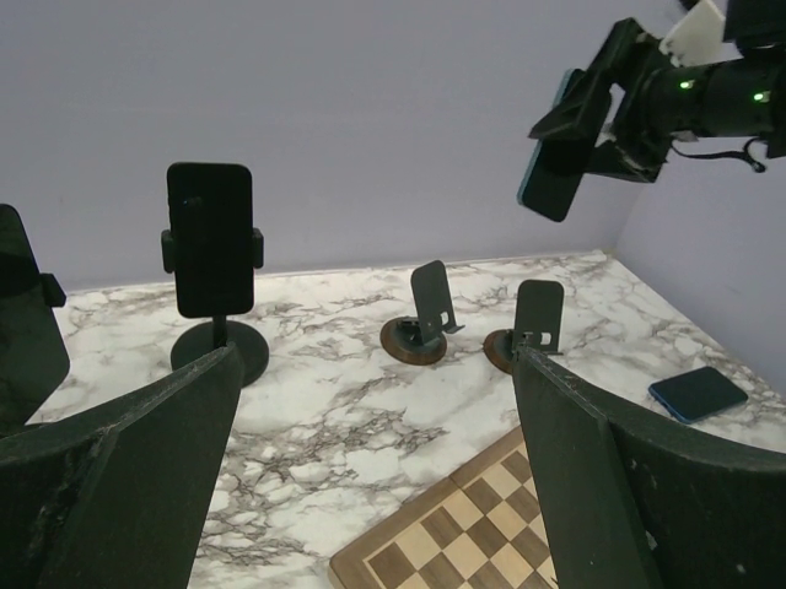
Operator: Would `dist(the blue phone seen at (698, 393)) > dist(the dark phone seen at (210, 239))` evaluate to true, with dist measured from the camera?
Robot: yes
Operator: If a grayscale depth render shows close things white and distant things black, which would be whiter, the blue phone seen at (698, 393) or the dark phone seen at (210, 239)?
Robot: the dark phone
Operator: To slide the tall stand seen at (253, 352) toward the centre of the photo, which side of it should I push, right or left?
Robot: left
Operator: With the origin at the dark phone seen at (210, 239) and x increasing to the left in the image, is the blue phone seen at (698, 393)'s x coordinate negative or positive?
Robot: negative
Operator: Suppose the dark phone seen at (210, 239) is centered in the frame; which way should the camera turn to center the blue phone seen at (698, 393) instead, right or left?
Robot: right
